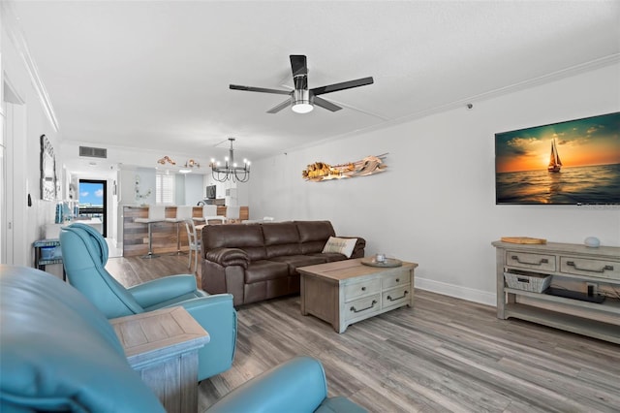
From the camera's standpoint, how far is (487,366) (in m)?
2.27

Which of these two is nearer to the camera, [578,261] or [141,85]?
[578,261]

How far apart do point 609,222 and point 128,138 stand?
748 cm

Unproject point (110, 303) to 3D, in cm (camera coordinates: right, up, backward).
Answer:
(-108, -53, -161)

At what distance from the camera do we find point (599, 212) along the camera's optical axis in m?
2.97

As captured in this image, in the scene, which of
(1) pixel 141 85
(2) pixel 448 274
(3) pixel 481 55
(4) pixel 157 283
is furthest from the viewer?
(2) pixel 448 274

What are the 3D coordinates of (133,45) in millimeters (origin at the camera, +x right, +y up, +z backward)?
(-1569, 1431, -2645)

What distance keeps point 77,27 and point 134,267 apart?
4.74 metres

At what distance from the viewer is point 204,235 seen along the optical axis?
4.02 meters

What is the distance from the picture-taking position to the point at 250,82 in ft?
11.1

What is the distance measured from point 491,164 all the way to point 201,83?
365 cm

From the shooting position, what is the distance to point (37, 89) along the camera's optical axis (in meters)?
3.48

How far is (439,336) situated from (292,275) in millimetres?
1900

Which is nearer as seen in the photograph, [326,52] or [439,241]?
[326,52]

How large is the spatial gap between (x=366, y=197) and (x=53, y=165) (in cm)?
516

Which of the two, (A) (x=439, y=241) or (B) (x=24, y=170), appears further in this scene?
(A) (x=439, y=241)

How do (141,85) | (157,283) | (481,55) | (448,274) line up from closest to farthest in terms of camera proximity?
1. (157,283)
2. (481,55)
3. (141,85)
4. (448,274)

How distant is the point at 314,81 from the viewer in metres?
3.33

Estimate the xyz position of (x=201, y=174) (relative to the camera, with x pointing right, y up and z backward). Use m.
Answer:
(-4.20, 1.22, -11.59)

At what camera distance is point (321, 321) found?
10.5 ft

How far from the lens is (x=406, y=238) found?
468 cm

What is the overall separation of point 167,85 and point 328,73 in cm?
190

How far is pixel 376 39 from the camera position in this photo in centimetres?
257
